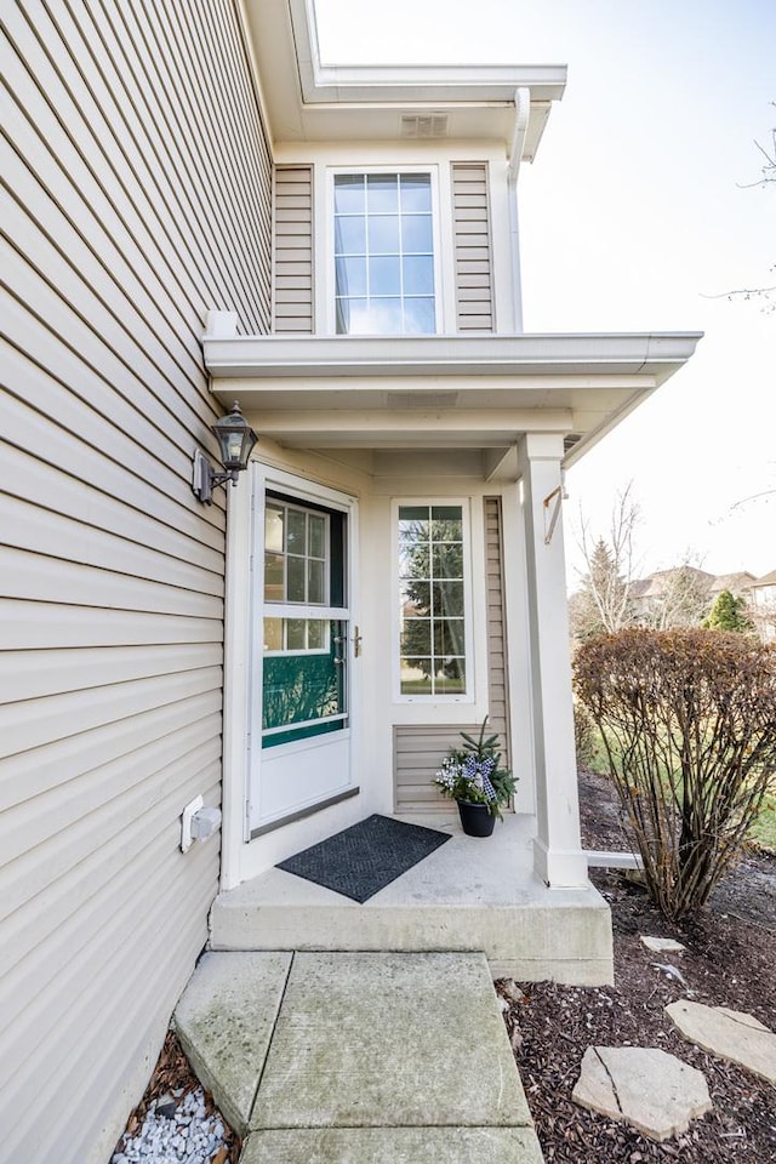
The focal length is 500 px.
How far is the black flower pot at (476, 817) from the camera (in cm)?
294.5
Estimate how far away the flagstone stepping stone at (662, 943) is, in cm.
239.3
